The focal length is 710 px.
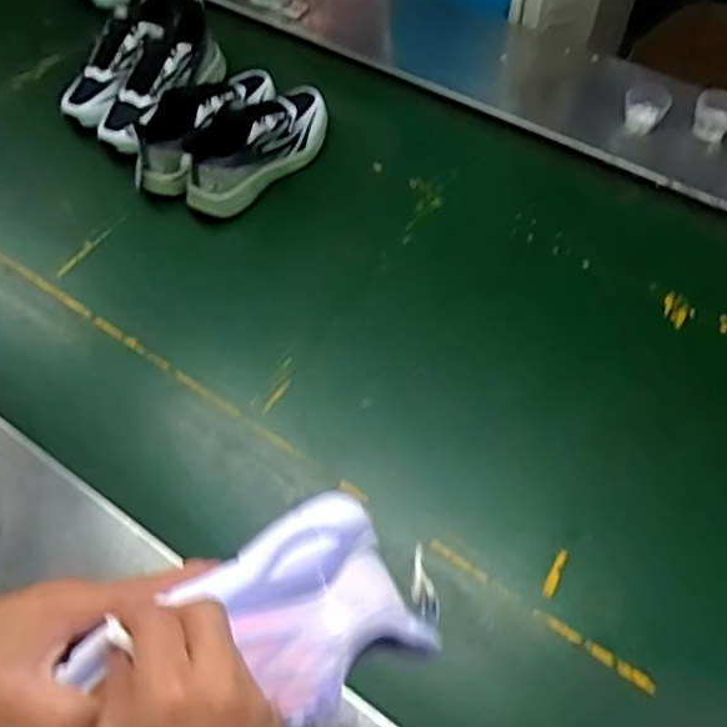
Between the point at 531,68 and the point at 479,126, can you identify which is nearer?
the point at 479,126

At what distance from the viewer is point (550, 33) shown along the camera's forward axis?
1293mm

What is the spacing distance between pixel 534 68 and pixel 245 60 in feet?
1.823

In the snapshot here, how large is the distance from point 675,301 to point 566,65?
0.625m

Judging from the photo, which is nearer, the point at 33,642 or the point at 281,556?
the point at 33,642

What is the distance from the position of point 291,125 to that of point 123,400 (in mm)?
458

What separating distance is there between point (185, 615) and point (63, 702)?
2.94 inches

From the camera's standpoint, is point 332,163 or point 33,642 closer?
point 33,642

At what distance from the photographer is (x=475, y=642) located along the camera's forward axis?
28.32 inches

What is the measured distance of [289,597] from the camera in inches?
16.09

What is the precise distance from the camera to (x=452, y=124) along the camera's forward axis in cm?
110.8

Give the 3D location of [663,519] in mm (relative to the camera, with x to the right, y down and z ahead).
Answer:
(337, 174, 803)

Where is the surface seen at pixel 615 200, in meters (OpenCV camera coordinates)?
(0.358, -0.232, 1.012)

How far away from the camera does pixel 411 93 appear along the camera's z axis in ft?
3.857

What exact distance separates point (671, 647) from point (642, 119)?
744 millimetres

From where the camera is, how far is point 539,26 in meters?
1.275

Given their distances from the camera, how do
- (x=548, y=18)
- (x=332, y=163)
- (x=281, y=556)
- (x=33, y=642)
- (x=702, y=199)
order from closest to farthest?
(x=33, y=642)
(x=281, y=556)
(x=702, y=199)
(x=332, y=163)
(x=548, y=18)

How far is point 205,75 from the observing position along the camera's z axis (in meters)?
1.144

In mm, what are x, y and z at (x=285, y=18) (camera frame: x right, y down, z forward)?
(-146, -645, 1316)

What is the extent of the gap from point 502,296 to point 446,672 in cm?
47.4

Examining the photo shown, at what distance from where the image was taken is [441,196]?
103.0cm

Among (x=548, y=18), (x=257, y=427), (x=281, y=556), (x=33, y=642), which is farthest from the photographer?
(x=548, y=18)

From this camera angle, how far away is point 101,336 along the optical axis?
36.29 inches
